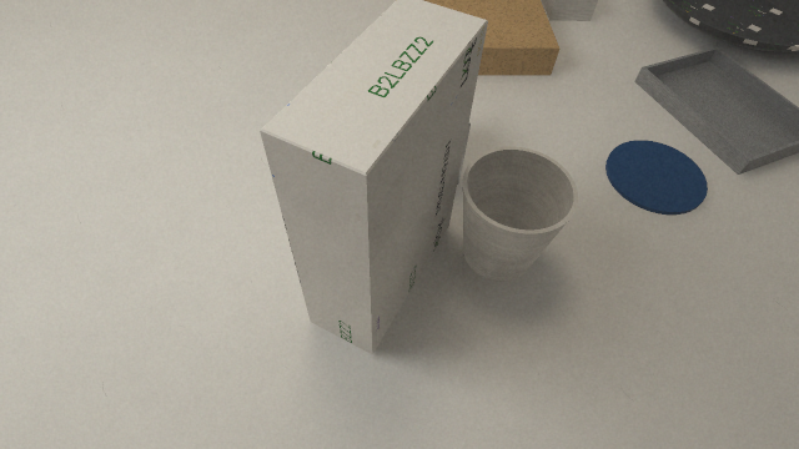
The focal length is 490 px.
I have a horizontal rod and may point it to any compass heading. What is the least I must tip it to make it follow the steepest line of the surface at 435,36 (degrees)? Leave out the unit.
0
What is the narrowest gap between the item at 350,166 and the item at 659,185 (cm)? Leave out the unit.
15.7
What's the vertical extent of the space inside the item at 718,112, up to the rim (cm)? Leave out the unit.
1.5
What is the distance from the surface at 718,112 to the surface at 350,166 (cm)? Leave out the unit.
46.8
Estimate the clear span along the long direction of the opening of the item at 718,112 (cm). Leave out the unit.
14.0
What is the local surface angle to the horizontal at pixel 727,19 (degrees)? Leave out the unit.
0
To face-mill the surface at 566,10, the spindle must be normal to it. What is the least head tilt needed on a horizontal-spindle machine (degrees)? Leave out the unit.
0
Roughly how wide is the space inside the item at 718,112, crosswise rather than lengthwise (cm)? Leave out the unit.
9.8
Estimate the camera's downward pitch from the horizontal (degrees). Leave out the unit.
53
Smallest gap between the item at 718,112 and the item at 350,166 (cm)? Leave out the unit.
27.4
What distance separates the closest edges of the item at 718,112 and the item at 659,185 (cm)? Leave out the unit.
3.1
